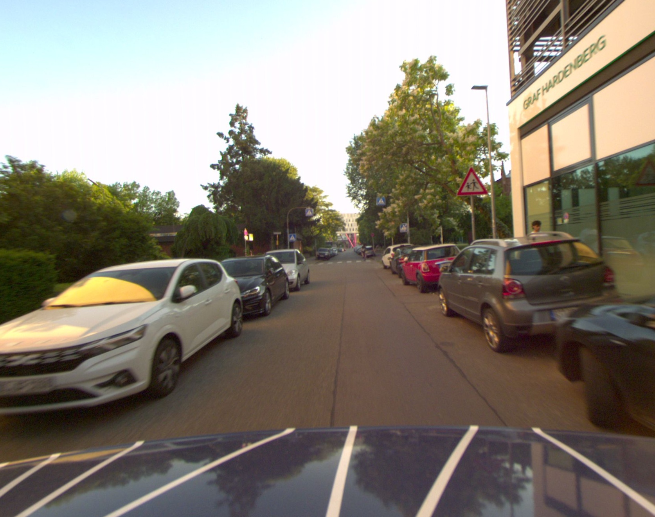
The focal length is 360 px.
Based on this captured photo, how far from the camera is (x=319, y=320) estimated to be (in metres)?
8.21

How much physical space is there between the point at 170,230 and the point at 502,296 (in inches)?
2236

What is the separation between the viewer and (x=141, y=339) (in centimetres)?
387

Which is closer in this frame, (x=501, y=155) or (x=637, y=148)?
(x=637, y=148)

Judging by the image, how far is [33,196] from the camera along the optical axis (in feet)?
36.0

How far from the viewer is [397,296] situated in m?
11.4

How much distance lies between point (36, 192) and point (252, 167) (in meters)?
33.5

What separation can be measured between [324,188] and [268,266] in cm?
6133

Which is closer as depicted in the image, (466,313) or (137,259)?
(466,313)

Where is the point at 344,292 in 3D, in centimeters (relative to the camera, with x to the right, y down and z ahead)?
(67, 123, 1284)

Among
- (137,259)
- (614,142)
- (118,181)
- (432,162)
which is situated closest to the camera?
(614,142)

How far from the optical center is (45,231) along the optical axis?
1005cm

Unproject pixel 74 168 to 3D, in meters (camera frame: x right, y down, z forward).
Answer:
(-49.46, -17.84, 73.96)

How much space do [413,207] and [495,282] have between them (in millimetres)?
20513

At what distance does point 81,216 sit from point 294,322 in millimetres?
7583

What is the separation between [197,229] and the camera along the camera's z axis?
1444 inches

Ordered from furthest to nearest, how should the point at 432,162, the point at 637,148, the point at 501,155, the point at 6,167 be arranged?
the point at 432,162 > the point at 501,155 > the point at 6,167 > the point at 637,148

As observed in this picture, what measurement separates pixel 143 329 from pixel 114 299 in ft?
6.22

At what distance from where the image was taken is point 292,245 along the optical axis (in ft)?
160

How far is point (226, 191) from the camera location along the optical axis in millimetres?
44428

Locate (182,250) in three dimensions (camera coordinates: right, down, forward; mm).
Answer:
(-14568, -864, 37508)

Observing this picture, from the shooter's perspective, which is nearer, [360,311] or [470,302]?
[470,302]

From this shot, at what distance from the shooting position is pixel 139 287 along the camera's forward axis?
4.84m
